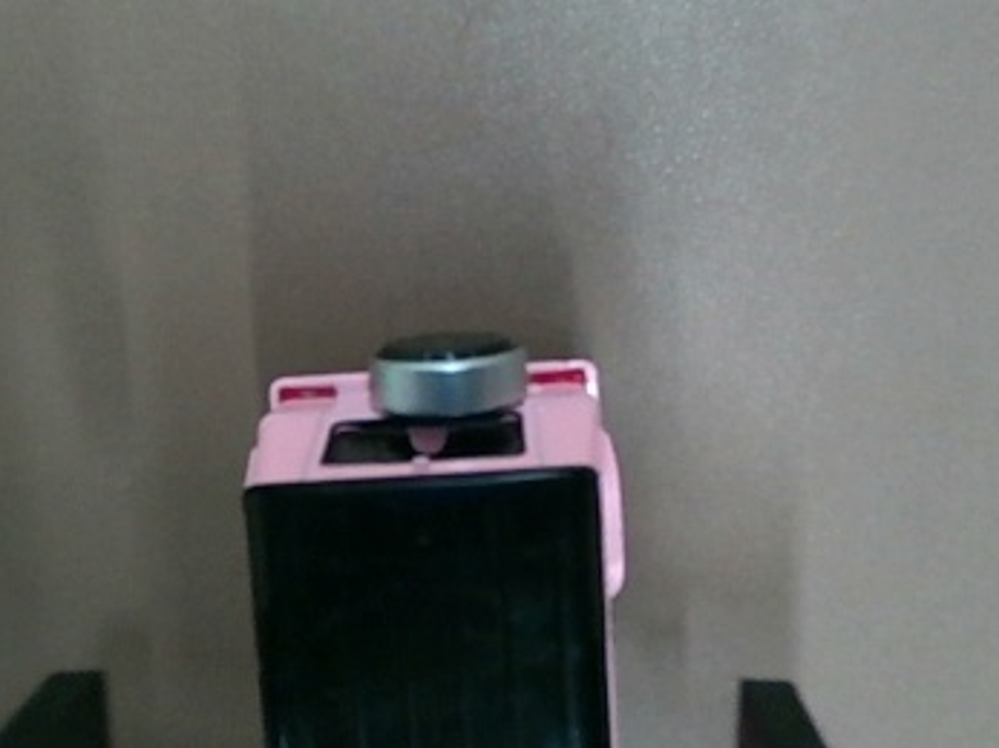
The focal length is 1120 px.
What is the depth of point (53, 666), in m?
0.184
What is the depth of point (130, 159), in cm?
17.5
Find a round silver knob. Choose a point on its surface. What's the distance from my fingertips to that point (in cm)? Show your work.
Where the fingertips would meet: pixel (434, 711), depth ≈ 16.4 cm
Round silver knob: pixel (447, 372), depth ≈ 13.9 cm
Ahead = object depth − fingertip depth = 13.9 − 16.4 = -2.5 cm
Right of the fingertips ≈ 0.3 cm
Down from the fingertips ≈ -5.2 cm
Straight-line distance = √(ahead² + right² + down²) = √((-2.5)² + 0.3² + (-5.2)²) = 5.8 cm
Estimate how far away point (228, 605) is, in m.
0.184
